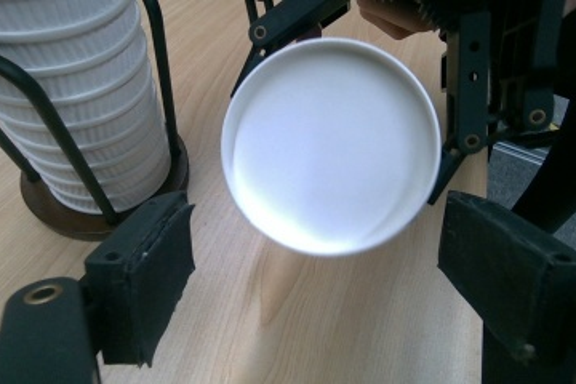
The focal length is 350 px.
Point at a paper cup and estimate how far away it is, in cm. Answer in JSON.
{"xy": [332, 135], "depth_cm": 11.8}
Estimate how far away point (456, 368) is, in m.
0.200
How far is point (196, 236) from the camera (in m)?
0.230
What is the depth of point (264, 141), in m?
0.122
